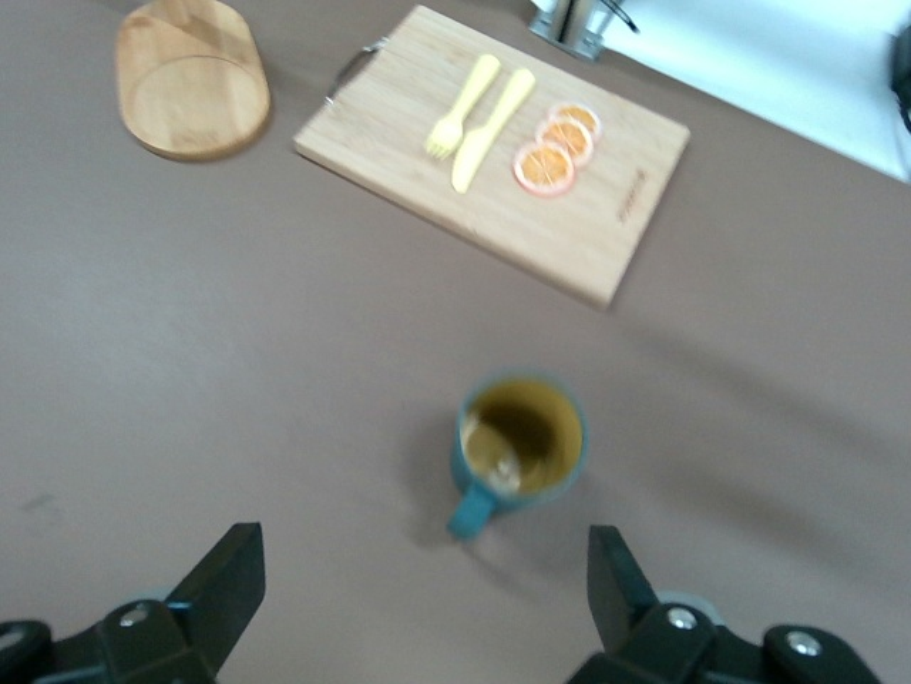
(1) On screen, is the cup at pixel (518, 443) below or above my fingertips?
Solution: above
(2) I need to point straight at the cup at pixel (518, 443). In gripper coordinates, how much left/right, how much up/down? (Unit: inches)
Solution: 2.2 inches right / 1.4 inches down
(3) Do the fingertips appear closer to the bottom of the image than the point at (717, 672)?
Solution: no
